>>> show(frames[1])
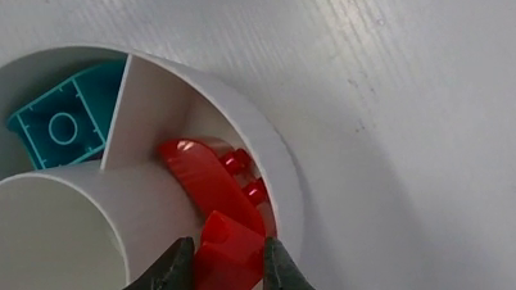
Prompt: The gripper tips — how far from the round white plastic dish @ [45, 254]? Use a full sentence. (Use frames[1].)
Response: The round white plastic dish @ [45, 254] sits 7 cm from the gripper's fingertips.

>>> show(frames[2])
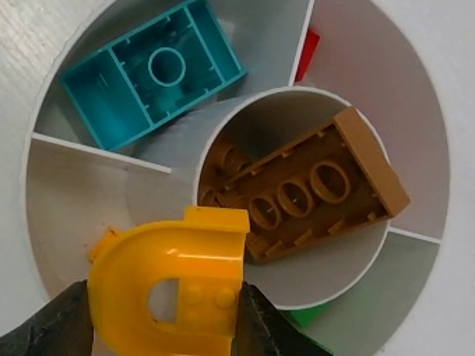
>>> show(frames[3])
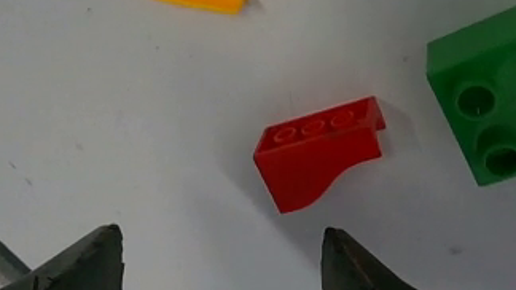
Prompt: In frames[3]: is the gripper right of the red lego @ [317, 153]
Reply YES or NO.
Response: NO.

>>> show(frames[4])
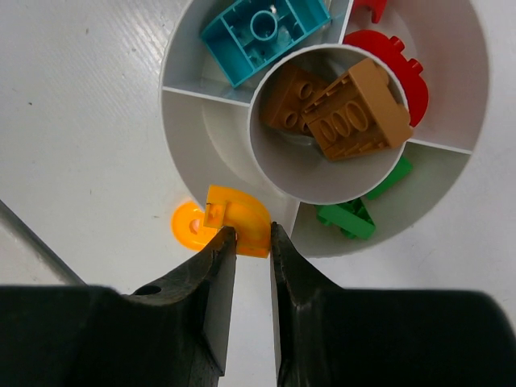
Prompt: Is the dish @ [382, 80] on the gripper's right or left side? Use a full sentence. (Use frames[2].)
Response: To reach the dish @ [382, 80], the hand has to go right.

